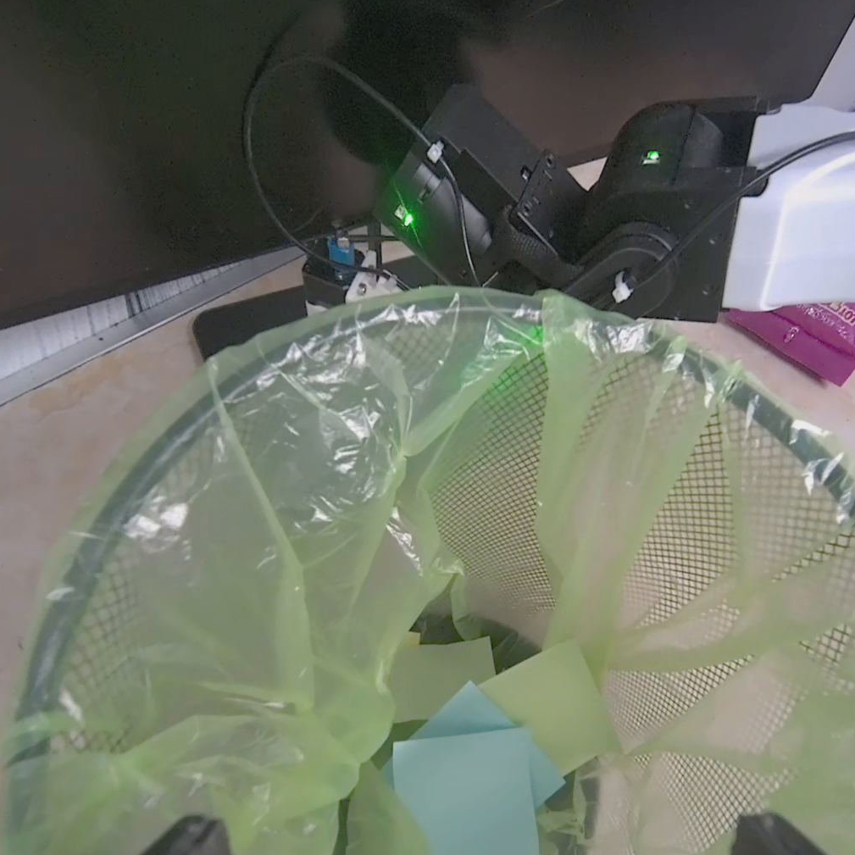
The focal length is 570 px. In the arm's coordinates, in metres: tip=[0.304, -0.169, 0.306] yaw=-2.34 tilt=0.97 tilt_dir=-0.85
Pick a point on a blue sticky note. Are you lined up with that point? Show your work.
Blue sticky note: at (463, 775)
Where the gripper would land if lowered vertically: (403, 822)
Error right in the picture ~ 0.026 m
Error up in the picture ~ 0.019 m
Picture right, in the arm's axes = (cos(yaw), sin(yaw)) = (cos(-2.34), sin(-2.34)) = (-0.696, -0.718)
Picture up, in the arm's axes = (-sin(yaw), cos(yaw)) = (0.718, -0.696)
Move = error right * picture right + error up * picture up = 0.026 * (-0.696, -0.718) + 0.019 * (0.718, -0.696) = (-0.004, -0.032) m
Goal = tip + move = (0.304, -0.169) + (-0.004, -0.032) = (0.300, -0.201) m
Length of the move = sqrt((-0.004)**2 + (-0.032)**2) = 0.032 m
Lined up (within 0.02 m)? 0.032 >= 0.02, so no
